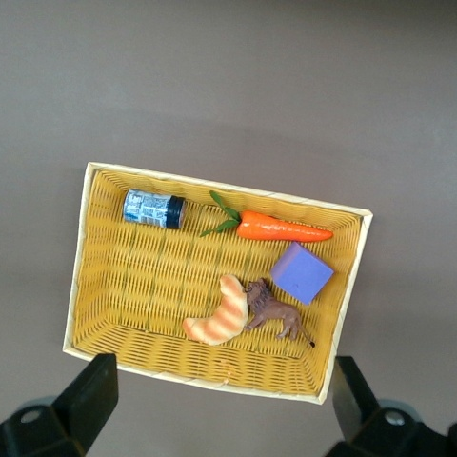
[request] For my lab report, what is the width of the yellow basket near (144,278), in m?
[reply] 0.384 metres
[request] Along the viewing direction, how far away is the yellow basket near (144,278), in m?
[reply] 0.572 metres
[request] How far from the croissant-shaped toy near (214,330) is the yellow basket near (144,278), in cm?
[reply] 13.7 centimetres
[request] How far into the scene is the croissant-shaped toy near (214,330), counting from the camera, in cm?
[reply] 54.7 centimetres
